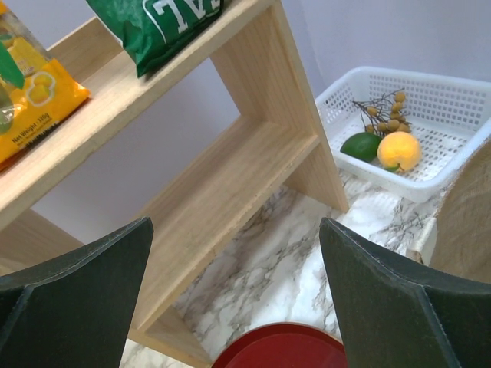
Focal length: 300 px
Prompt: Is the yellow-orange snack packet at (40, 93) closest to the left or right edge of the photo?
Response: Left

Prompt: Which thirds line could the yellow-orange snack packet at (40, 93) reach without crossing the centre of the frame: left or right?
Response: Left

